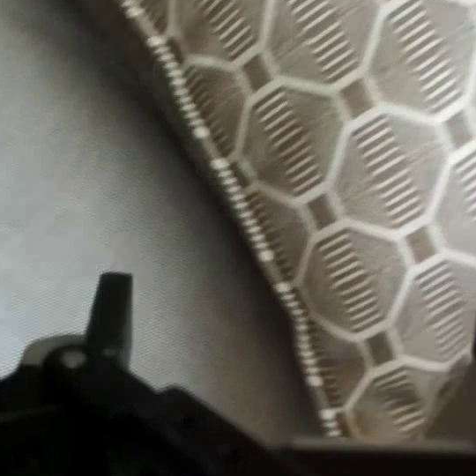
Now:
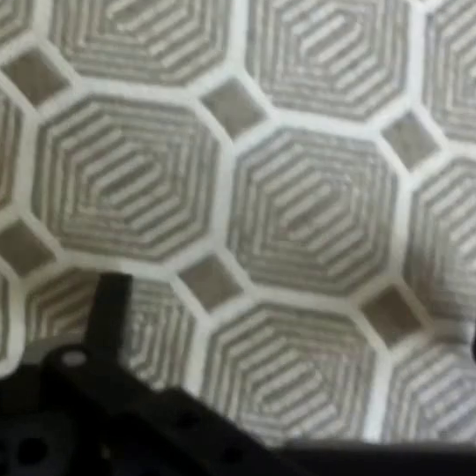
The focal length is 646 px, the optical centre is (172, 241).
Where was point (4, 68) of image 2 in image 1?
out of view
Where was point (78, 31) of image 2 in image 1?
out of view
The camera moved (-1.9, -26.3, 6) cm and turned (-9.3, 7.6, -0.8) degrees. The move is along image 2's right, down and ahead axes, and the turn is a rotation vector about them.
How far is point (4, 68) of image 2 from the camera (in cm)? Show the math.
Match in image 1: out of view, so can't triangulate
Estimated depth: about 16.5 cm
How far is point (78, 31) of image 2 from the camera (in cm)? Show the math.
Match in image 1: out of view, so can't triangulate
Estimated depth: about 16.5 cm
